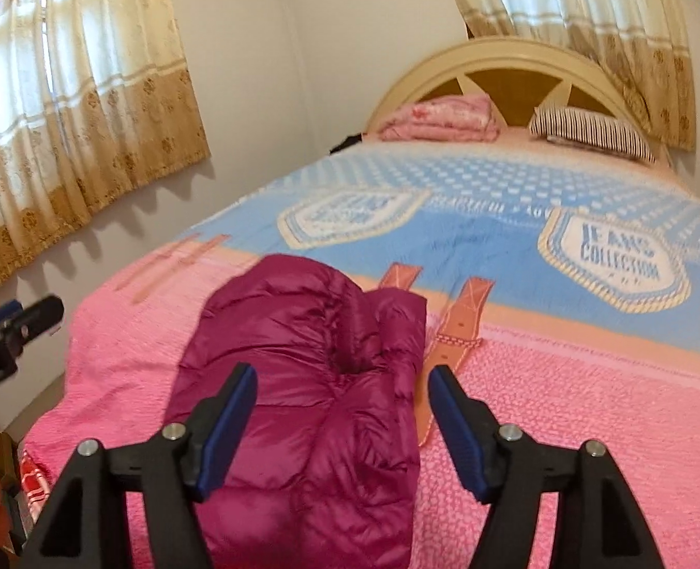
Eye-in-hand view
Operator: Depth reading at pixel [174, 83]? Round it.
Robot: 1.21 meters
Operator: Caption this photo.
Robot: Robot gripper reaching over a colourful bed
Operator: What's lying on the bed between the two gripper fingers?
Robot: It's a folded, puffy, dark magenta jacket.
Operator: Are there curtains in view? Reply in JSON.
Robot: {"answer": "yes"}
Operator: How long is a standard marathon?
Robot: About 42.2 km
